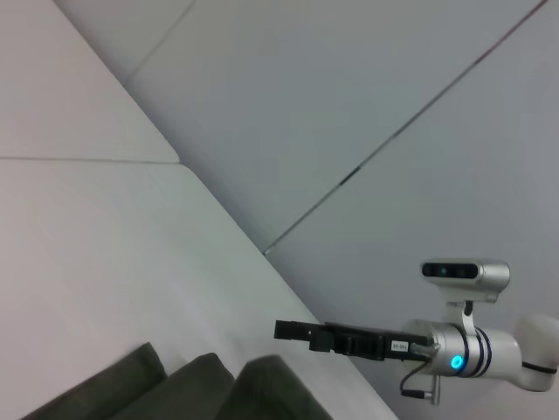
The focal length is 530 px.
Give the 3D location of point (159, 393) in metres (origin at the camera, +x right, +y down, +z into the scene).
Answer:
(-0.092, 0.144, 0.430)

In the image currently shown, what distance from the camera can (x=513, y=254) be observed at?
0.790m

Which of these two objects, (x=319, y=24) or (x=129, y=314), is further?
(x=319, y=24)

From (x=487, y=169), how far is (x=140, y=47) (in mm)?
607

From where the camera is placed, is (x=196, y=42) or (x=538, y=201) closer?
(x=538, y=201)

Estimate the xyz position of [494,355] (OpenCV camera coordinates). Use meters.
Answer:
(0.229, 0.147, 0.556)

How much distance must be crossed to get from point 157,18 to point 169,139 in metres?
0.204

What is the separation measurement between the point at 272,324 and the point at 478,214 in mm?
349

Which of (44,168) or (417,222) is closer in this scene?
(44,168)

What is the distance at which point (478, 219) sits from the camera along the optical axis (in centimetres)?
79.8

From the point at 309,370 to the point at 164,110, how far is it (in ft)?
1.664

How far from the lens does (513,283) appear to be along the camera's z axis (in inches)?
31.30

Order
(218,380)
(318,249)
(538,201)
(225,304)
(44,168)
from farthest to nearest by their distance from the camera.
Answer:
(318,249), (538,201), (225,304), (44,168), (218,380)

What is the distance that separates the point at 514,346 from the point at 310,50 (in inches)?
20.61

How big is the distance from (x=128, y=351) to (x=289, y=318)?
0.335 metres

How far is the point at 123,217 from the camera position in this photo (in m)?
0.618

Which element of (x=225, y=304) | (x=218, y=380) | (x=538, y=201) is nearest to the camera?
(x=218, y=380)

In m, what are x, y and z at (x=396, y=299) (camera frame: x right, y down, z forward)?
(0.196, 0.137, 0.848)

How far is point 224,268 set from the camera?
2.363 feet

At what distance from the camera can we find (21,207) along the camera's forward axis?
19.46 inches

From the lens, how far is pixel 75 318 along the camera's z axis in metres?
0.448

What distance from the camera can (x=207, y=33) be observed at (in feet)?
2.932

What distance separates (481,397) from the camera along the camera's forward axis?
0.829m
